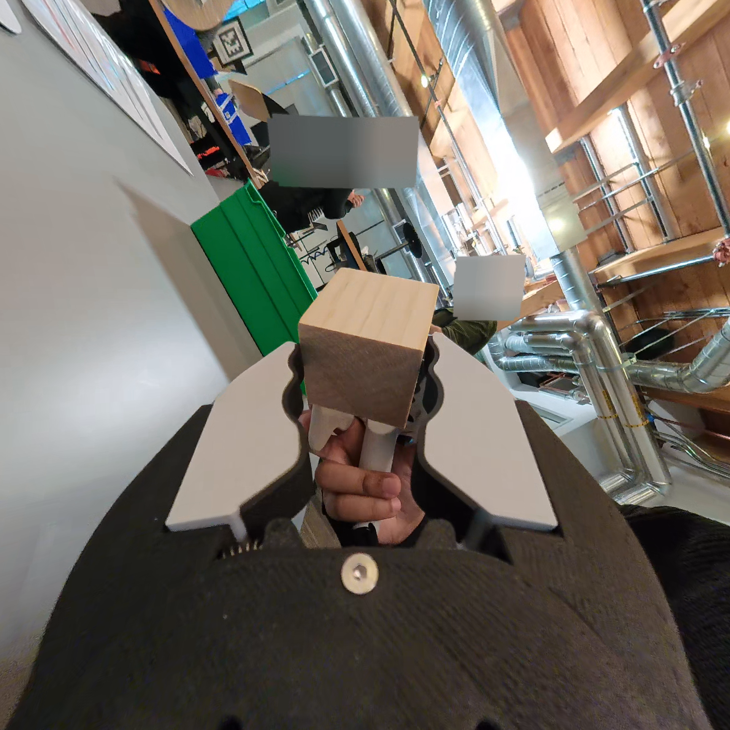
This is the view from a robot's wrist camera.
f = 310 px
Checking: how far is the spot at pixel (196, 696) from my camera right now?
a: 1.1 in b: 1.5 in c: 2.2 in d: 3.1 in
b

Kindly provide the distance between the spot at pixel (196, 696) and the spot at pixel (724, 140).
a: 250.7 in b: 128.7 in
b

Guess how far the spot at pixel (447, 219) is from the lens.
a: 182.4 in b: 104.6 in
a

